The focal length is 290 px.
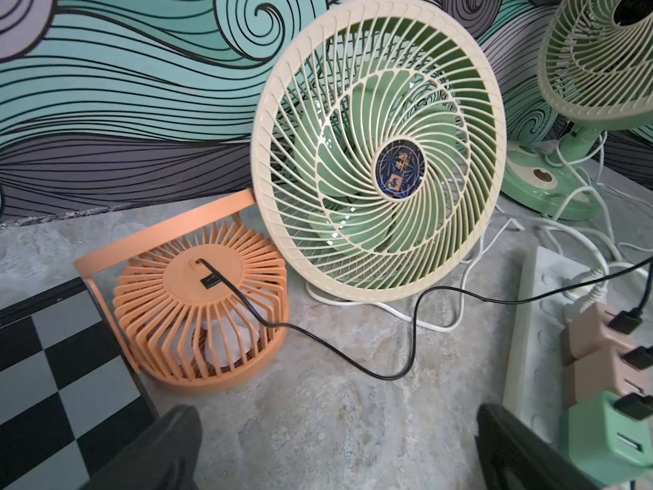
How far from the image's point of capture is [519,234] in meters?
0.400

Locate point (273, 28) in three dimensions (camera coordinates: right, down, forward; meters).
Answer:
(-0.063, -0.241, 0.352)

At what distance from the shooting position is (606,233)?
1.368ft

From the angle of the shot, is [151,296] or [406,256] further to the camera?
[406,256]

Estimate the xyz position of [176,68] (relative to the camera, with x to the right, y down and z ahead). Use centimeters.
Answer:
(-16.9, -18.7, 33.8)

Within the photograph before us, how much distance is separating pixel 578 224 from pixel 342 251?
41.8cm

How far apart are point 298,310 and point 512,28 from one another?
54.1 cm

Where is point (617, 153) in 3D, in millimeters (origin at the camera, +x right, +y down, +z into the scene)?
(631, -185, 603)

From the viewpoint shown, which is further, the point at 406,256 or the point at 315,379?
the point at 406,256

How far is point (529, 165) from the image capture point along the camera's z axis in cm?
47.2

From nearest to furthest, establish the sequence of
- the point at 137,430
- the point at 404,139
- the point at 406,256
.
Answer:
the point at 137,430, the point at 404,139, the point at 406,256

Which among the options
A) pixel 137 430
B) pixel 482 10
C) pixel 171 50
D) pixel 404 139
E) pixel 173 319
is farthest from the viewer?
pixel 482 10

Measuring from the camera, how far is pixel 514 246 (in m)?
0.379

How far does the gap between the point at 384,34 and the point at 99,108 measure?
1.029 feet

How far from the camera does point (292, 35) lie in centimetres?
36.4

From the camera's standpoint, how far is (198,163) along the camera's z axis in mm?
409

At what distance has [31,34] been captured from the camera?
283 millimetres

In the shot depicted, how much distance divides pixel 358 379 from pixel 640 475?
0.176m

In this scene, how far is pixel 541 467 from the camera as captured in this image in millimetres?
62

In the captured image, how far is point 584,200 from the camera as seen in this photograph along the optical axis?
17.25 inches

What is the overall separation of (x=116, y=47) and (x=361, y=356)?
0.379 meters

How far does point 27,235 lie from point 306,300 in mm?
310
